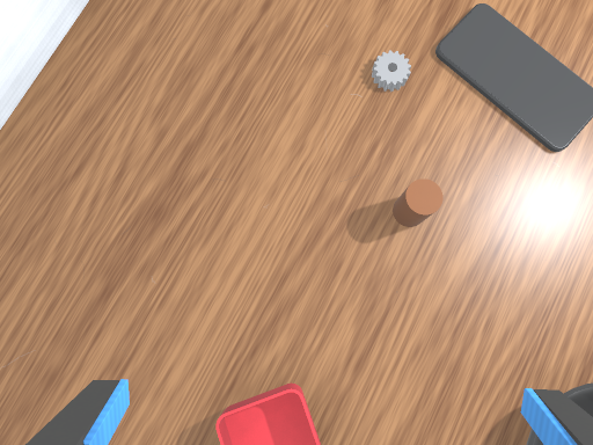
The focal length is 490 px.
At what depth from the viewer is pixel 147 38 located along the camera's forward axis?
0.442 m

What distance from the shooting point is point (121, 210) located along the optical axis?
0.412 metres

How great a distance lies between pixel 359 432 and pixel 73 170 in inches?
12.43

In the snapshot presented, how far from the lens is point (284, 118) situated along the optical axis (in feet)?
1.407

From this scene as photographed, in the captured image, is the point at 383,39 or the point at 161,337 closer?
the point at 161,337

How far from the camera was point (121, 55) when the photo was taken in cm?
43.9

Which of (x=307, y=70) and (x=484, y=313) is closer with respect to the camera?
(x=484, y=313)

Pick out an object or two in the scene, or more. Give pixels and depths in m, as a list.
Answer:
- phone [518, 77]: 0.429 m
- cylinder [417, 203]: 0.365 m
- gear [392, 65]: 0.430 m

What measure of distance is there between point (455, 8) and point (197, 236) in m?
0.310

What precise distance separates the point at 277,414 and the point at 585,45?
1.366 ft

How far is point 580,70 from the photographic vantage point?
44.0cm

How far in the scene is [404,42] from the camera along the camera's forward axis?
17.47 inches

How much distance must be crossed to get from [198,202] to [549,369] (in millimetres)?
312

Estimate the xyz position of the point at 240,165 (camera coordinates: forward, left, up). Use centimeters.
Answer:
(42.0, 4.8, 4.9)

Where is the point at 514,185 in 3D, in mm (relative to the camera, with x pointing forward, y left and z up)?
(419, -185, 31)

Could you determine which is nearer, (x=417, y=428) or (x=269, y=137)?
(x=417, y=428)

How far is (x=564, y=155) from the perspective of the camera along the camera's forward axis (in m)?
0.424

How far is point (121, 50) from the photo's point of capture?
44.0 cm
